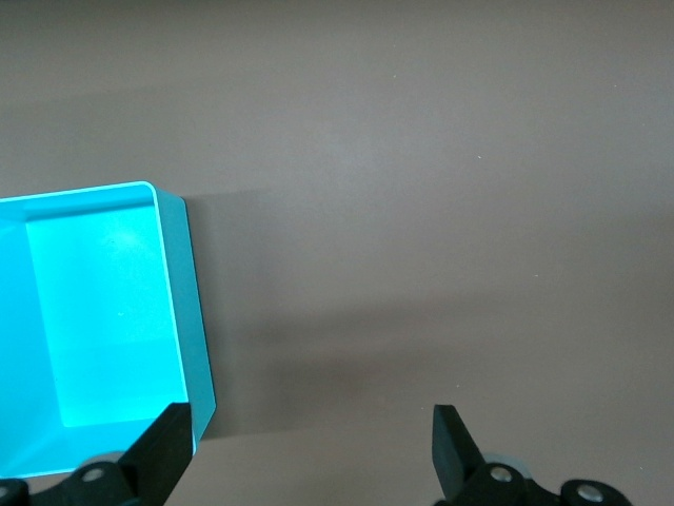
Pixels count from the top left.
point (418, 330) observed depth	22 in.
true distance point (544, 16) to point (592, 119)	6 in.
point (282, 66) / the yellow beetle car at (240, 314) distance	Yellow beetle car not found.
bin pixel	(184, 306)
